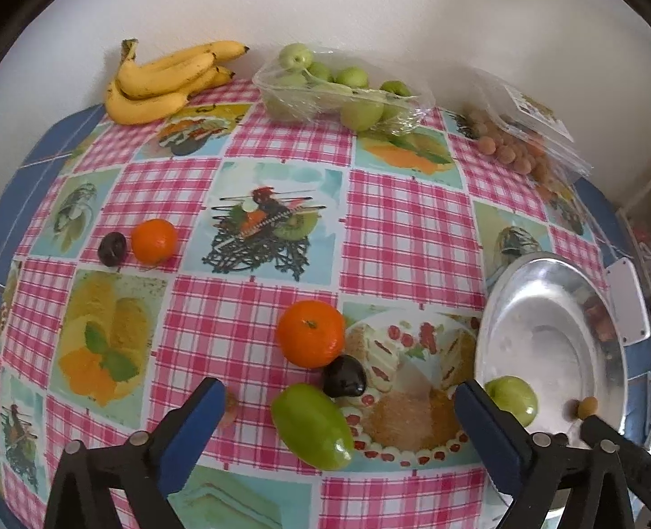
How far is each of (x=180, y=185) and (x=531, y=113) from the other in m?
0.40

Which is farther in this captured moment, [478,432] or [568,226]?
[568,226]

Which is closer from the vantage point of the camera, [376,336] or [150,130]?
[376,336]

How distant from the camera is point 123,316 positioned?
0.555 ft

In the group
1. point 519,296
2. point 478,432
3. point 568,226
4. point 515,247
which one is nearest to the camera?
point 478,432

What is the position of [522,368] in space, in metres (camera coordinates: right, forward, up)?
(0.163, 0.174, -0.081)

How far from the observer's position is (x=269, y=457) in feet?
0.45

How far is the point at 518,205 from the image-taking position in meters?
0.26

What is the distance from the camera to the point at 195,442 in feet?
0.23

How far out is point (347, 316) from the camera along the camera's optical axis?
0.18m

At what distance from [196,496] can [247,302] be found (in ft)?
0.46

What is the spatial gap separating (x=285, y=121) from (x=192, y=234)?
0.16 metres

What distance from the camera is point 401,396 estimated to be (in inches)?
6.36

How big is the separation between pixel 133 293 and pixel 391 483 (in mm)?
233

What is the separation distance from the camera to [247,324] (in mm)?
177

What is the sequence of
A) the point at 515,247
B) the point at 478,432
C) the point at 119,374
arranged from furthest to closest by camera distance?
the point at 515,247 → the point at 119,374 → the point at 478,432

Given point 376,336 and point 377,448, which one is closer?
point 377,448

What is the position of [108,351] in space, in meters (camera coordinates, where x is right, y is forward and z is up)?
(-0.168, 0.155, -0.060)

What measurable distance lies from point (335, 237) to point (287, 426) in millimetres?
141

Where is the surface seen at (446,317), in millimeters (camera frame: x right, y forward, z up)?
(91, 190, -38)

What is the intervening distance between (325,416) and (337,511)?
2.93 inches

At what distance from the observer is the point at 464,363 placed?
0.17m

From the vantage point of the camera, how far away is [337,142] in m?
0.27
